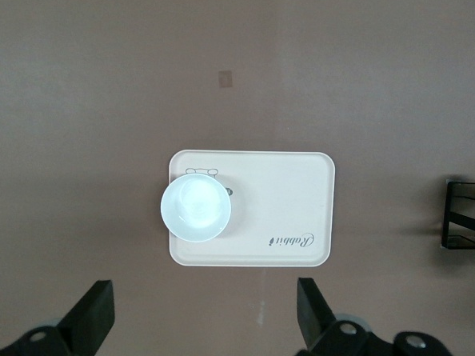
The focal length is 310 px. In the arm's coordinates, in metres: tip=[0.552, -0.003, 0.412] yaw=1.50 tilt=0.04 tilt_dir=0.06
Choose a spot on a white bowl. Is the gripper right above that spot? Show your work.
White bowl: pixel (196, 203)
Spot straight below the gripper: (220, 173)
Error right in the image ≈ -0.043 m
Error up in the image ≈ -0.051 m
Image right, in the arm's axes = (cos(yaw), sin(yaw)) = (cos(1.50), sin(1.50)) = (0.071, 0.997)
Image up, in the arm's axes = (-sin(yaw), cos(yaw)) = (-0.997, 0.071)
Move = error right × image right + error up × image up = -0.043 × (0.071, 0.997) + (-0.051) × (-0.997, 0.071) = (0.048, -0.046) m
Target = tip + move = (0.552, -0.003) + (0.048, -0.046) = (0.600, -0.049) m
Length of the move = √(0.048² + (-0.046)²) = 0.066 m
Lined up (within 0.02 m)? 0.066 ≥ 0.02, so no
